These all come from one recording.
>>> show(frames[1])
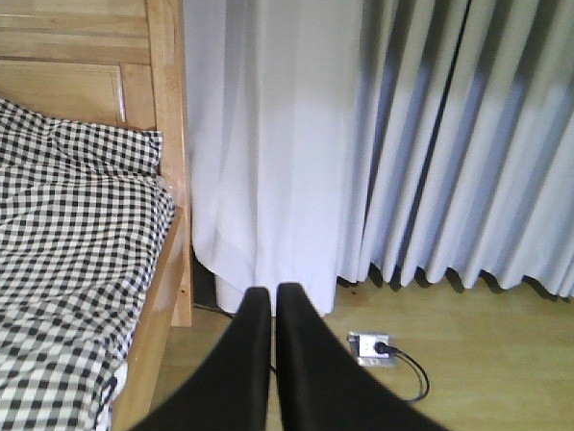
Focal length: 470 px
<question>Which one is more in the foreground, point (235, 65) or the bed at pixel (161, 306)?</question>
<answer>The bed at pixel (161, 306).</answer>
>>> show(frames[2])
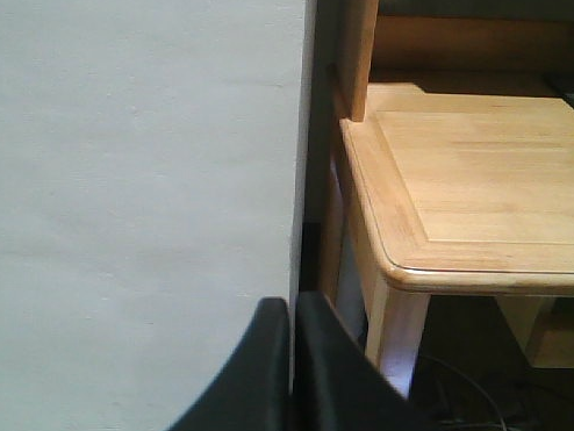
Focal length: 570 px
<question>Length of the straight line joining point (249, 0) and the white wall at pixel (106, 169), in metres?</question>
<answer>Around 0.282 metres.</answer>
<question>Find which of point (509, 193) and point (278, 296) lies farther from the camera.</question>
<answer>Point (278, 296).</answer>
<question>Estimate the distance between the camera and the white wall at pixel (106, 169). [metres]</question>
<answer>Around 0.733 metres.</answer>
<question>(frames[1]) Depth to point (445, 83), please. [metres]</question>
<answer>Around 1.224 metres.</answer>
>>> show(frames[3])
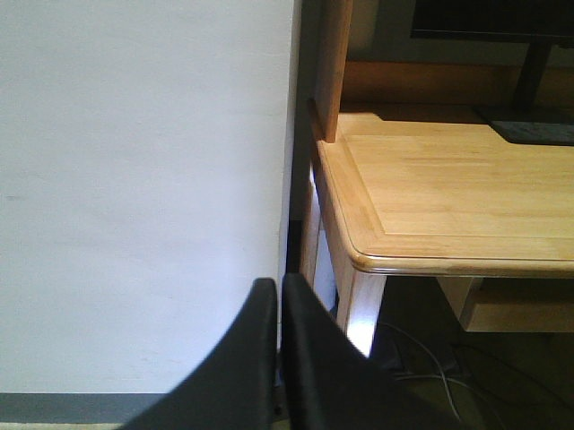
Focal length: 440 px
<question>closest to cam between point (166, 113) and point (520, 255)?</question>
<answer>Point (520, 255).</answer>
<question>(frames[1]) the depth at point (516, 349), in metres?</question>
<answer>Around 1.413 metres.</answer>
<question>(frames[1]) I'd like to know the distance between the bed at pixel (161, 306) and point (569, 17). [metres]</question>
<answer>Around 1.149 metres.</answer>
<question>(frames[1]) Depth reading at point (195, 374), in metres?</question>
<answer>Around 0.080 metres.</answer>
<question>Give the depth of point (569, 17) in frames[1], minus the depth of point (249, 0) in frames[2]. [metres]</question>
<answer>0.528 metres.</answer>
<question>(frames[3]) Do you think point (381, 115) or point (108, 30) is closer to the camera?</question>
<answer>Point (108, 30).</answer>
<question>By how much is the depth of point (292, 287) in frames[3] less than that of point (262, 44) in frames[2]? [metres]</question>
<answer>0.539 metres.</answer>
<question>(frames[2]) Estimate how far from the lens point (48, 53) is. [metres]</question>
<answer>Around 0.648 metres.</answer>
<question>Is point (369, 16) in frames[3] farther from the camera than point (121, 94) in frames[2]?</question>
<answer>Yes.</answer>
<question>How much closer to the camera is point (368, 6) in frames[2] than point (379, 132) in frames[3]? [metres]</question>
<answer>0.130 metres.</answer>
